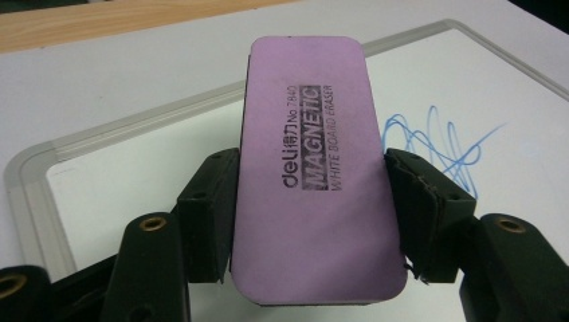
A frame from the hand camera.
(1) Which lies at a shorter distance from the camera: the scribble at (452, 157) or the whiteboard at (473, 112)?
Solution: The scribble, it seems.
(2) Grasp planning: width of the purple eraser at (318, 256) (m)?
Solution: Around 0.044m across.
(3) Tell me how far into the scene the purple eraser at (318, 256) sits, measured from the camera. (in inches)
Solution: Estimated at 3.1in.
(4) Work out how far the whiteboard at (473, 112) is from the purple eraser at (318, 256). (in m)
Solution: Looks like 0.247m.
